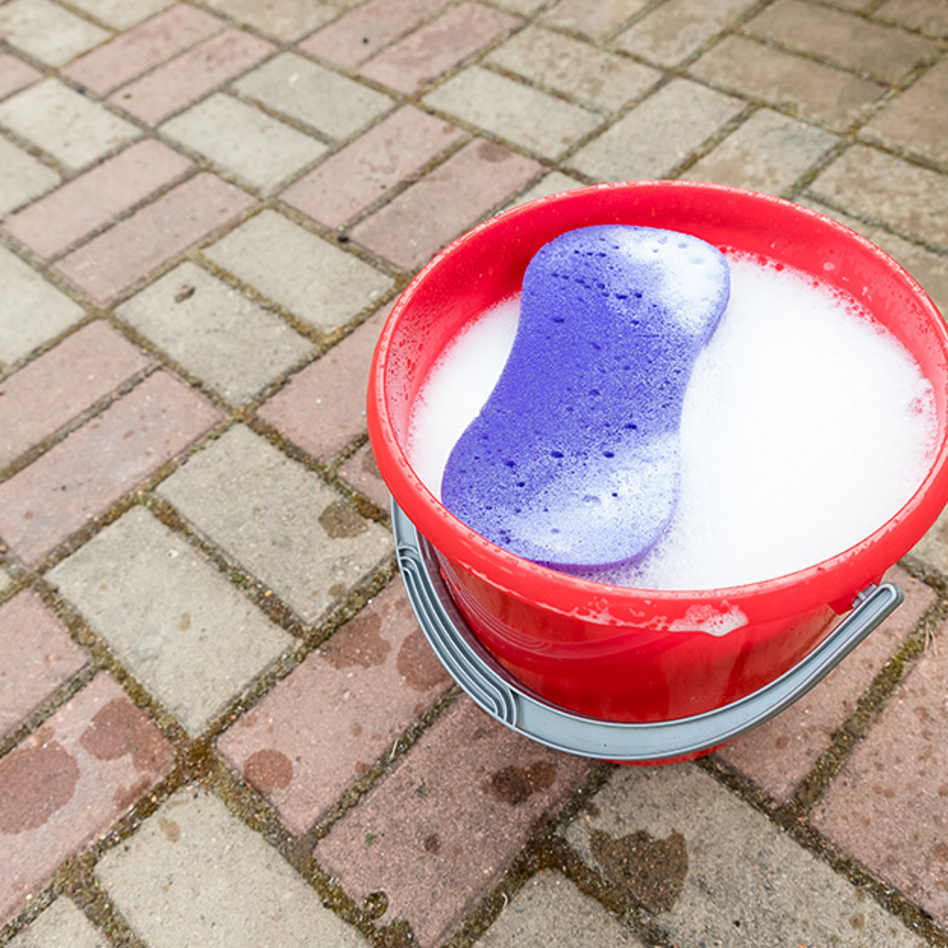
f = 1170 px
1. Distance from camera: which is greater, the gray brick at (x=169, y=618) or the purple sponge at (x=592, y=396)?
the gray brick
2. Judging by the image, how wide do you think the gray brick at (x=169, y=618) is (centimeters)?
8.6 centimeters
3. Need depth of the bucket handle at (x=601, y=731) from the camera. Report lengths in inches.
23.9 inches
